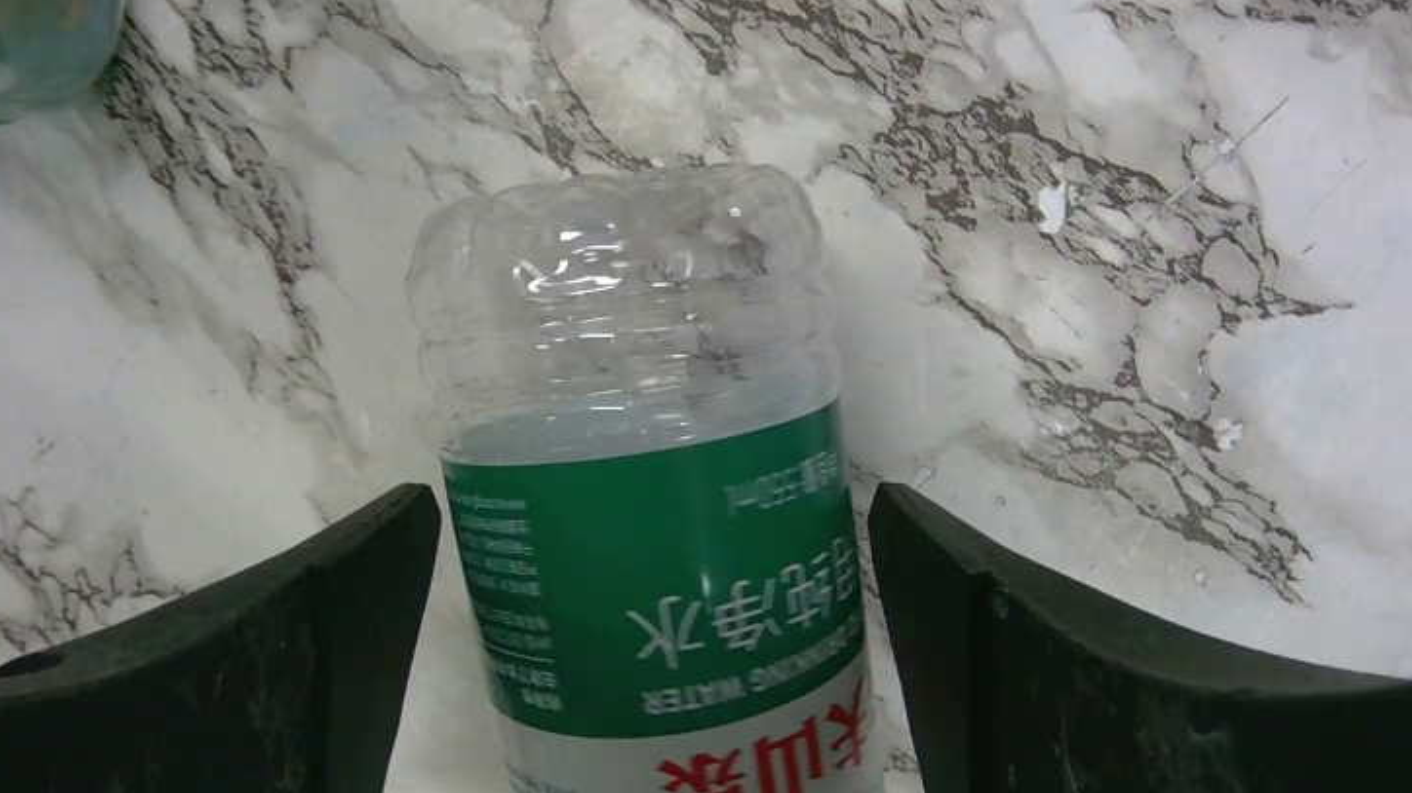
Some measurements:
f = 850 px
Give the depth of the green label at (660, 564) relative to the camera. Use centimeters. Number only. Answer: 10.8
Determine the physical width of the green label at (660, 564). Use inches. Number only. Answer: 1.4
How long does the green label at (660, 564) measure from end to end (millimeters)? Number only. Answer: 55
